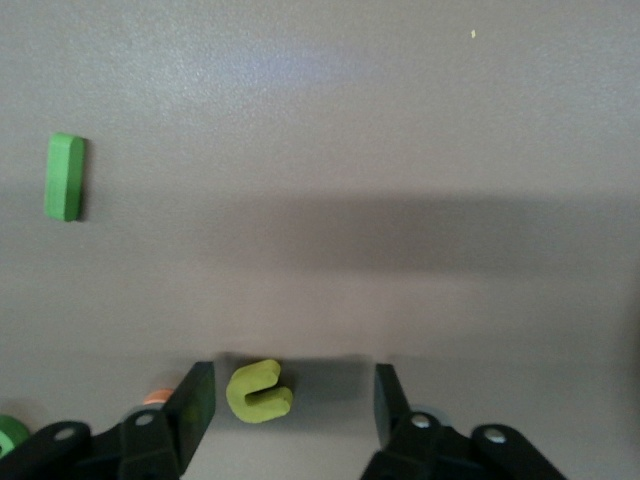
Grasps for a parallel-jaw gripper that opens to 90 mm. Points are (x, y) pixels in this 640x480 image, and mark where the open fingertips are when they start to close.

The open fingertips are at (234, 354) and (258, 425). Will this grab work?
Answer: Yes

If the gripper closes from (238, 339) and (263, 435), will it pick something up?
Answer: Yes

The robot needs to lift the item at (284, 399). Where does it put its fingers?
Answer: [[210, 405], [309, 371]]

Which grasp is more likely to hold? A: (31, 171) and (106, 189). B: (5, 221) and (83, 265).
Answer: A

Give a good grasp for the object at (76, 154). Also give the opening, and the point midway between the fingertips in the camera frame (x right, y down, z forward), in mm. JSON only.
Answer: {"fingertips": [[28, 167], [110, 185]], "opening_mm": 32, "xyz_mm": [-96, -25, 146]}

